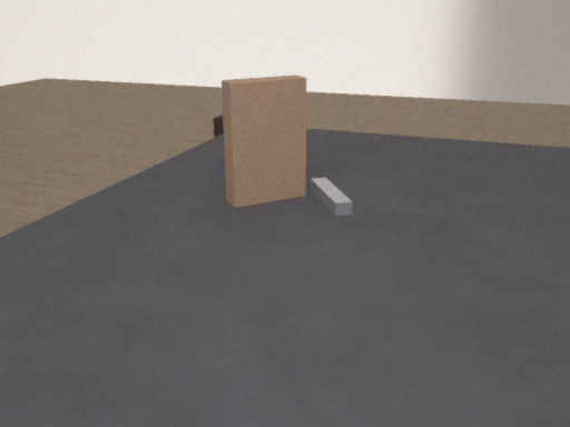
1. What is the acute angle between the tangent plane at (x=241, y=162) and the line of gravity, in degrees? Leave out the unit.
0
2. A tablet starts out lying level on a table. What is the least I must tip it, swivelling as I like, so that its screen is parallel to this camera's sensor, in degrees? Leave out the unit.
70
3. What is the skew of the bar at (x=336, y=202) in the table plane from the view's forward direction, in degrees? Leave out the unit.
14
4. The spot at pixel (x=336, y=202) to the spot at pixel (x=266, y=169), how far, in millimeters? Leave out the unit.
79
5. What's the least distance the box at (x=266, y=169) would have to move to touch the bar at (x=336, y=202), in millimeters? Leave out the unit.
11
